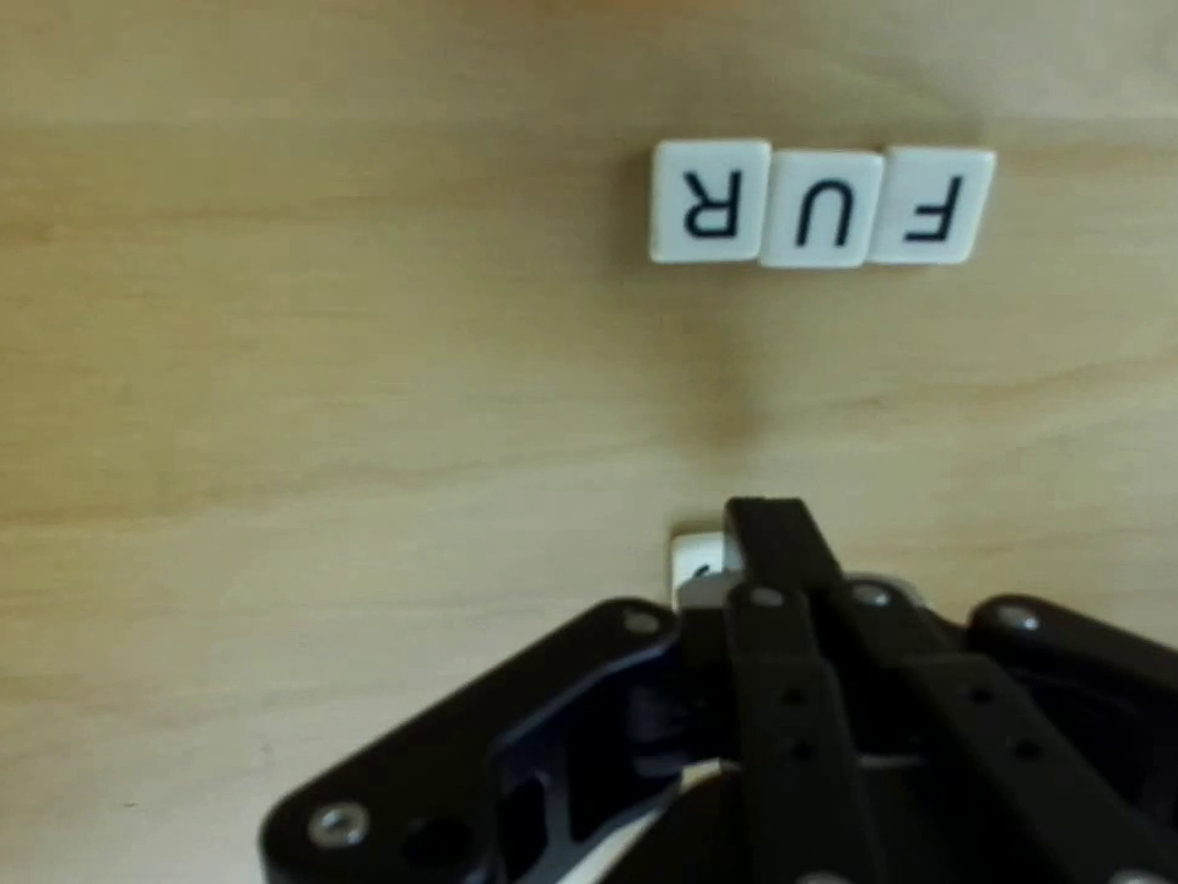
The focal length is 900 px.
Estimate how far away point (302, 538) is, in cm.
17.7
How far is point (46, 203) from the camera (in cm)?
13.7
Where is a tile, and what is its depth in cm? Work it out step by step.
Position in the image: (709, 173)
Endpoints: (710, 140), (710, 262)
Apparent size = 262 - 140 = 122 px
Physical size ≈ 2.0 cm
Distance from the camera = focal length × physical size / apparent size = 900 × 2.0 / 122 = 14.8 cm
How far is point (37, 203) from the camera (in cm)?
13.7
